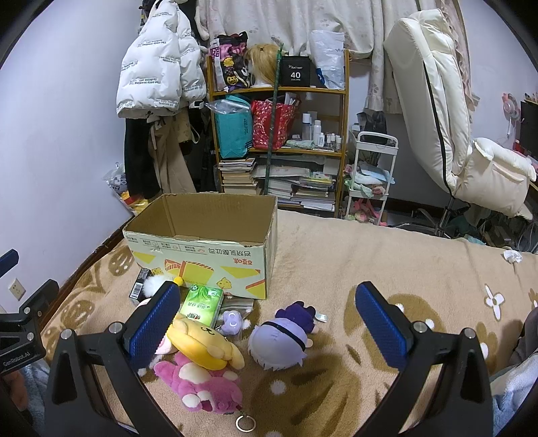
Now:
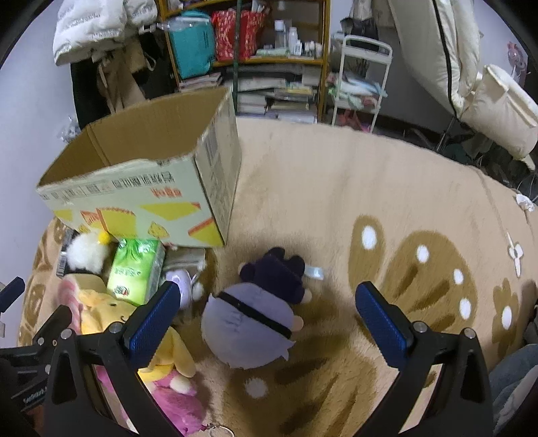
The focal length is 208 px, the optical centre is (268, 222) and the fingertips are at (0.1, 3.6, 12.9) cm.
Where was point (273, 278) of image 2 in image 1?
[297, 315]
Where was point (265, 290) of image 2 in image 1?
[292, 321]
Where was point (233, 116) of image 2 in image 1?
[278, 215]
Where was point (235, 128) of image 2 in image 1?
[277, 224]
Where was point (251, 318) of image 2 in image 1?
[284, 333]
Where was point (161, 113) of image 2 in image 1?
[226, 203]
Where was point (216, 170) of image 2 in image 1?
[270, 253]
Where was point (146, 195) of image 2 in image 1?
[228, 261]
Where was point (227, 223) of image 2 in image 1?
[269, 285]
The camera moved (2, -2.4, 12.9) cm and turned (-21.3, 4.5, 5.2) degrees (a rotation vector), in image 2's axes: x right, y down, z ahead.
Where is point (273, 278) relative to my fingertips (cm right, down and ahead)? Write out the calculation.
Same point in image 1: (297, 315)
Lens distortion: too large to triangulate
Depth ≈ 16.0 cm
Right of the camera = (x - centre x) * depth / focal length = (273 - 268) * 16.0 / 208 = 0.4 cm
Down from the camera = (y - centre y) * depth / focal length = (278 - 222) * 16.0 / 208 = 4.3 cm
Offset = (right, down, depth) - fingertips = (0.4, 4.3, 16.0) - (0.1, 3.6, 12.9) = (0.3, 0.7, 3.1) cm
Between the fingers? no
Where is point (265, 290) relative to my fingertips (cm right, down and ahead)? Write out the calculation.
Same point in image 1: (292, 321)
Lens distortion: too large to triangulate
Depth ≈ 15.3 cm
Right of the camera = (x - centre x) * depth / focal length = (265 - 268) * 15.3 / 208 = -0.2 cm
Down from the camera = (y - centre y) * depth / focal length = (290 - 222) * 15.3 / 208 = 5.0 cm
Offset = (right, down, depth) - fingertips = (-0.2, 5.0, 15.3) - (0.1, 3.6, 12.9) = (-0.3, 1.4, 2.4) cm
Between the fingers? no
